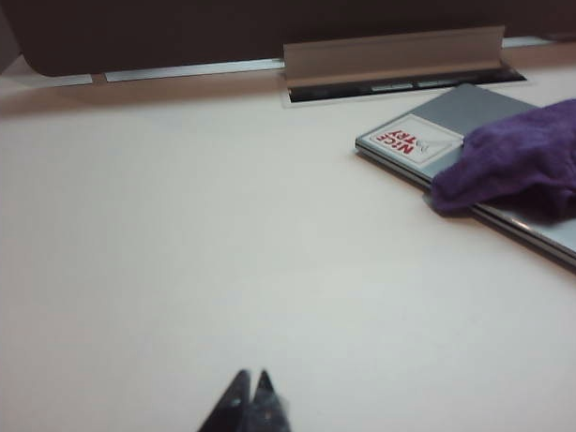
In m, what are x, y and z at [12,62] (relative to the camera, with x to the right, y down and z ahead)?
(-0.573, -0.320, 0.898)

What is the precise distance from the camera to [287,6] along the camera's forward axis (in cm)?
68.0

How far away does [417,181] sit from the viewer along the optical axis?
1.531 feet

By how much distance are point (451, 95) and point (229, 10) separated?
1.203 feet

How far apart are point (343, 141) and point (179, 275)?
0.928ft

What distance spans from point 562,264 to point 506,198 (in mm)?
80

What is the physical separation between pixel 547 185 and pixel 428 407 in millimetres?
230

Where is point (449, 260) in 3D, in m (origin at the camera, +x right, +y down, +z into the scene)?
(0.146, 0.040, 0.383)

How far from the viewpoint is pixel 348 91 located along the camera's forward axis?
676 mm

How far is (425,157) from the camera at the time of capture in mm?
480

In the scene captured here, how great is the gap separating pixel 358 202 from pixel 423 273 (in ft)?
0.369

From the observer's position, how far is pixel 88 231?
44.5 centimetres

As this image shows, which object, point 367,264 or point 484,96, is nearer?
point 367,264

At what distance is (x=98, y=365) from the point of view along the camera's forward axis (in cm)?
32.2

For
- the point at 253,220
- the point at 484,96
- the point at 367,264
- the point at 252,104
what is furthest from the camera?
the point at 252,104

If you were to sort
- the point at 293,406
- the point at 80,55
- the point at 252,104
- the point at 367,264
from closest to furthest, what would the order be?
the point at 293,406 → the point at 367,264 → the point at 252,104 → the point at 80,55

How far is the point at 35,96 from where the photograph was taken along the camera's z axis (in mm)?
726

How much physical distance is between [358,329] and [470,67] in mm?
581

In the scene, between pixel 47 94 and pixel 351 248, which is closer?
pixel 351 248

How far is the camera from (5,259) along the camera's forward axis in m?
0.420

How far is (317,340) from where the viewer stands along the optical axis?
32.7cm

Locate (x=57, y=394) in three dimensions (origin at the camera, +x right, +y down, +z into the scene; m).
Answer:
(-0.163, 0.127, 0.306)

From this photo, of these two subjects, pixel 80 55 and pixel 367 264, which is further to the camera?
pixel 80 55
